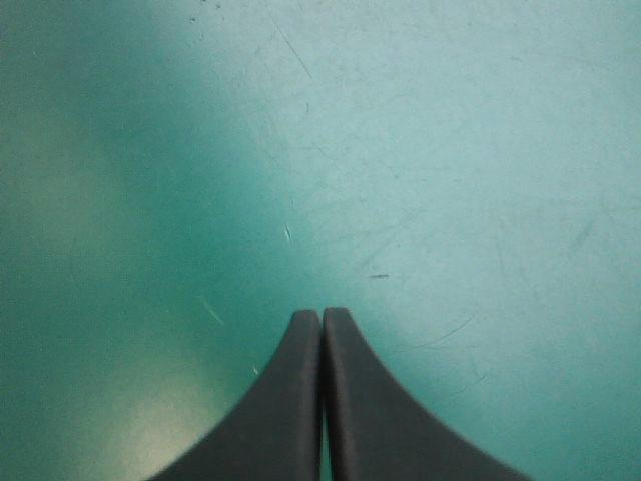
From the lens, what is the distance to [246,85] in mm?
274

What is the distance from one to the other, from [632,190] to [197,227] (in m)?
0.215

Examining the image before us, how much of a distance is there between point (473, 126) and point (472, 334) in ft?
0.341

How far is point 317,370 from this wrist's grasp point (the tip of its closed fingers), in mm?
28

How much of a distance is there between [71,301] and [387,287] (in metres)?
0.160

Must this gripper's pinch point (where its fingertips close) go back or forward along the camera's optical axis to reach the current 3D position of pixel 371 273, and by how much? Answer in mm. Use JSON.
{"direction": "forward", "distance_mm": 123}

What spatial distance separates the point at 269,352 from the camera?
0.239 metres

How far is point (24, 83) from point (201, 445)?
290 mm

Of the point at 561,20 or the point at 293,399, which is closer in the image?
the point at 293,399

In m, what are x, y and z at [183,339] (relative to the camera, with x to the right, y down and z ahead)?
(-0.065, 0.061, 0.245)

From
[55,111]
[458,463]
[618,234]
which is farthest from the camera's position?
[55,111]

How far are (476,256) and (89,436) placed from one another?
0.669 feet

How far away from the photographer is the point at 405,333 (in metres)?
0.235

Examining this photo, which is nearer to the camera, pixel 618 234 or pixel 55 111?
pixel 618 234

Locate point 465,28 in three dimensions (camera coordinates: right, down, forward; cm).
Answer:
(8.0, -10.1, 26.8)

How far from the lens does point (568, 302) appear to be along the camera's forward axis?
231 mm

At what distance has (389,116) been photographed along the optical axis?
261 millimetres

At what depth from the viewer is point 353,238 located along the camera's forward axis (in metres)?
0.248

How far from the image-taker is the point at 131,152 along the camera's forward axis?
0.890 ft

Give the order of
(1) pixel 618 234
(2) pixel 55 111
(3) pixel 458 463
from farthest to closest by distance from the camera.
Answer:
(2) pixel 55 111 > (1) pixel 618 234 > (3) pixel 458 463

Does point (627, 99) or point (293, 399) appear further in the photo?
point (627, 99)

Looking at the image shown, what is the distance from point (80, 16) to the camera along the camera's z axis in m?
0.296

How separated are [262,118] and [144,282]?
0.105 m

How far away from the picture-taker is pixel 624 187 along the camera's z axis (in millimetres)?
241

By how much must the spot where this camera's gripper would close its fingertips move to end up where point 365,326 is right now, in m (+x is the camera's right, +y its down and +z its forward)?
(0.022, 0.021, 0.117)

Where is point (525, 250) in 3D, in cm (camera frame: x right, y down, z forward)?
(10.0, 1.6, 23.9)

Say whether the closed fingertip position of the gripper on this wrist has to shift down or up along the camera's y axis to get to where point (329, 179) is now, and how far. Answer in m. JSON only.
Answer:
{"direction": "up", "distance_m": 0.050}
